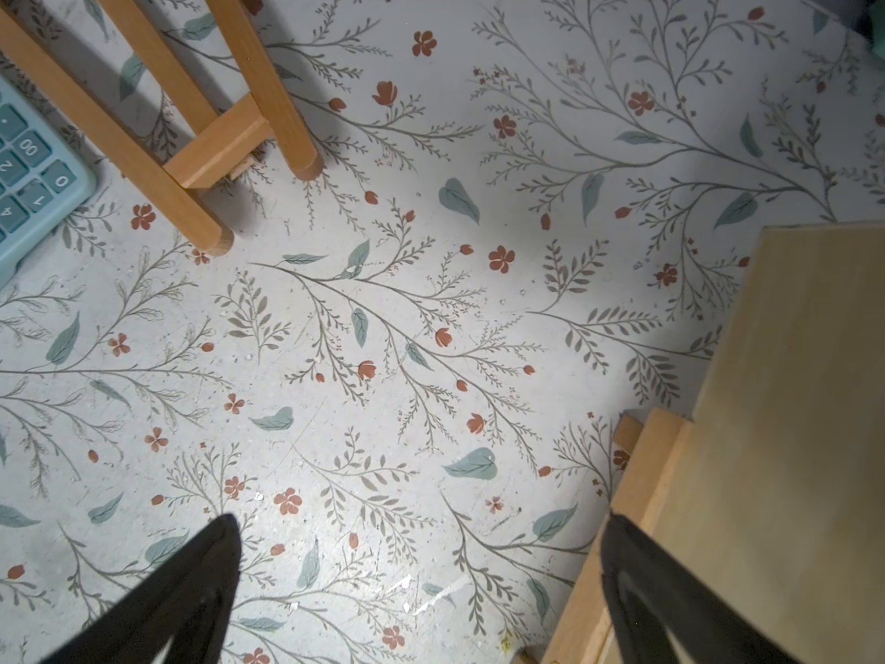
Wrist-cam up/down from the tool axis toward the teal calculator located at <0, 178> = up
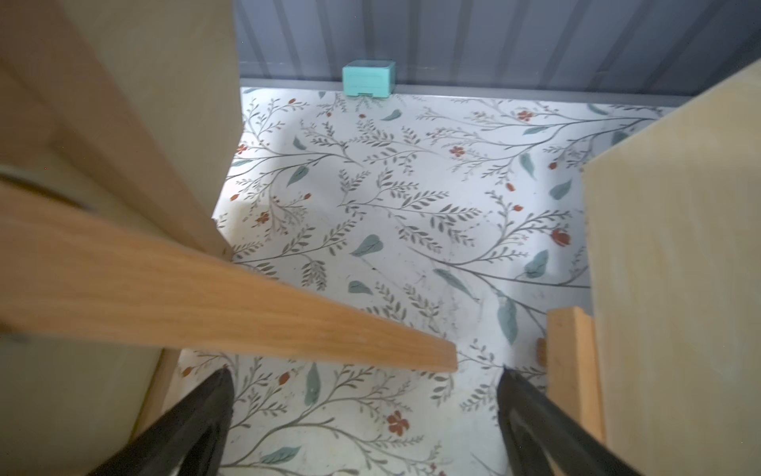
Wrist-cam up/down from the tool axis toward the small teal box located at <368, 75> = up
